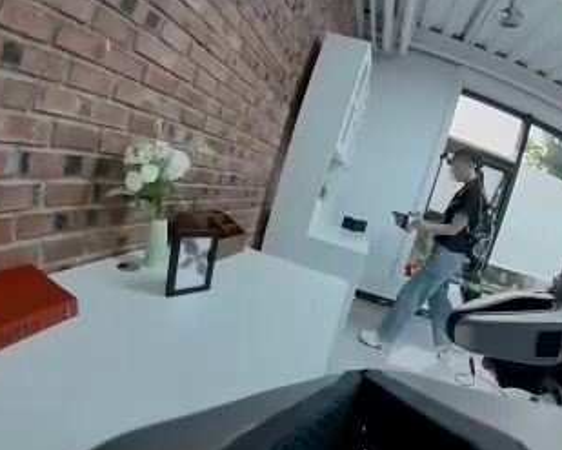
Of the two, point (208, 257) and point (315, 208), the farther is point (315, 208).
Comparing how far point (508, 59) and point (535, 175) are from the camera, the farther is point (535, 175).
The range from the camera to point (353, 221) is 2.16 meters.
The camera is separated from point (133, 239) by 0.78 meters.
